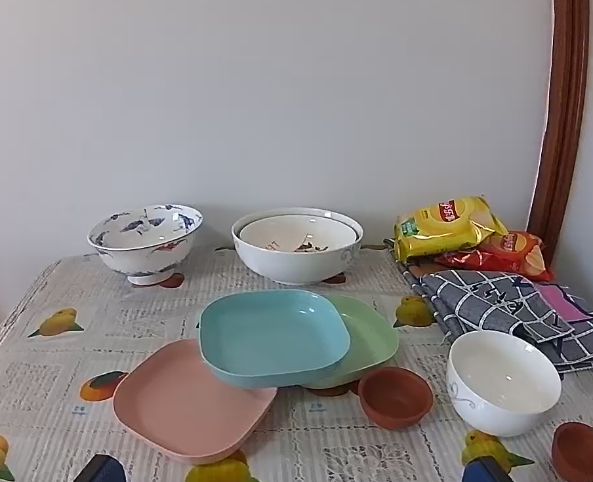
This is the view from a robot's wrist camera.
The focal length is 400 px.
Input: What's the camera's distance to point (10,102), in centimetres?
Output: 57.6 cm
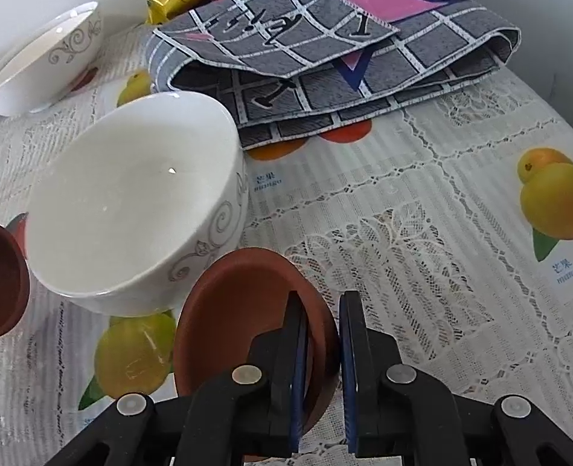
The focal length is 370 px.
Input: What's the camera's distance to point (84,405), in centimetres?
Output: 16.1 cm
